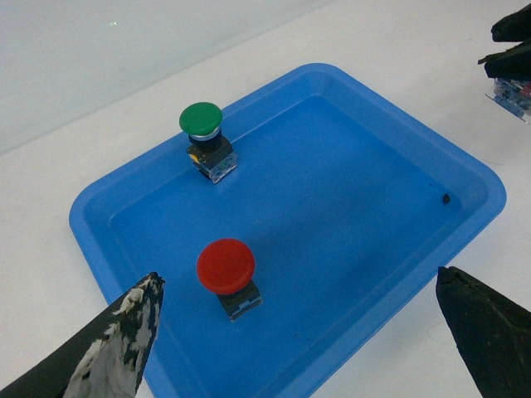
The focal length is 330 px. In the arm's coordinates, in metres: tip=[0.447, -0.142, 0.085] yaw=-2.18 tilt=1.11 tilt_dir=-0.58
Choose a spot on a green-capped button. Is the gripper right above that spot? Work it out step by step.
Green-capped button: at (200, 119)
Going straight down, the gripper lands at: (302, 360)
Gap right in the picture ≈ -0.076 m
Gap up in the picture ≈ 0.184 m
Picture right, in the arm's axes = (cos(yaw), sin(yaw)) = (cos(-2.18), sin(-2.18)) = (-0.572, -0.820)
Picture up, in the arm's axes = (-sin(yaw), cos(yaw)) = (0.820, -0.572)
Move = gap right * picture right + gap up * picture up = -0.076 * (-0.572, -0.820) + 0.184 * (0.820, -0.572) = (0.194, -0.043) m
Goal = tip + move = (0.447, -0.142) + (0.194, -0.043) = (0.641, -0.185) m
Distance to move = sqrt(0.194^2 + (-0.043)^2) = 0.199 m
Lined up (within 0.02 m)? 0.199 >= 0.02, so no
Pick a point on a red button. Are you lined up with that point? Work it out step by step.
Red button: at (226, 263)
Going straight down, the gripper lands at: (302, 360)
Gap right in the picture ≈ -0.046 m
Gap up in the picture ≈ 0.052 m
Picture right, in the arm's axes = (cos(yaw), sin(yaw)) = (cos(-2.18), sin(-2.18)) = (-0.572, -0.820)
Picture up, in the arm's axes = (-sin(yaw), cos(yaw)) = (0.820, -0.572)
Move = gap right * picture right + gap up * picture up = -0.046 * (-0.572, -0.820) + 0.052 * (0.820, -0.572) = (0.069, 0.008) m
Goal = tip + move = (0.447, -0.142) + (0.069, 0.008) = (0.516, -0.134) m
Distance to move = sqrt(0.069^2 + 0.008^2) = 0.069 m
Lined up (within 0.02 m)? 0.069 >= 0.02, so no
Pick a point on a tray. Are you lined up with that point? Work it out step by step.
Tray: at (340, 188)
Going straight down, the gripper lands at: (302, 360)
Gap right in the picture ≈ 0.048 m
Gap up in the picture ≈ 0.159 m
Picture right, in the arm's axes = (cos(yaw), sin(yaw)) = (cos(-2.18), sin(-2.18)) = (-0.572, -0.820)
Picture up, in the arm's axes = (-sin(yaw), cos(yaw)) = (0.820, -0.572)
Move = gap right * picture right + gap up * picture up = 0.048 * (-0.572, -0.820) + 0.159 * (0.820, -0.572) = (0.103, -0.130) m
Goal = tip + move = (0.447, -0.142) + (0.103, -0.130) = (0.550, -0.272) m
Distance to move = sqrt(0.103^2 + (-0.130)^2) = 0.166 m
Lined up (within 0.02 m)? 0.166 >= 0.02, so no
